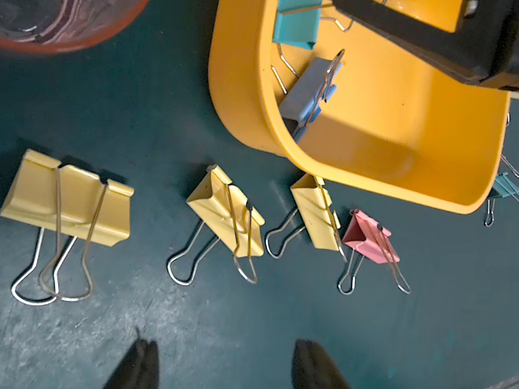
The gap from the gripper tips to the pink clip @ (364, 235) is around 0.214 meters.
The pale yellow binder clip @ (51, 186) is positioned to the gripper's left.
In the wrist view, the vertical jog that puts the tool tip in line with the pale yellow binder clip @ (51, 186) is 0.008 meters up.
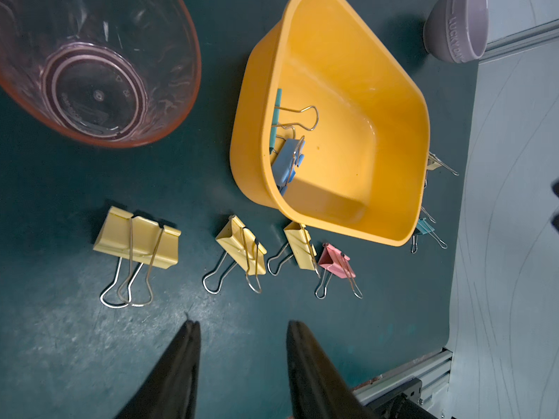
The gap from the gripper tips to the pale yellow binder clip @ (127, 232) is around 0.101 meters.
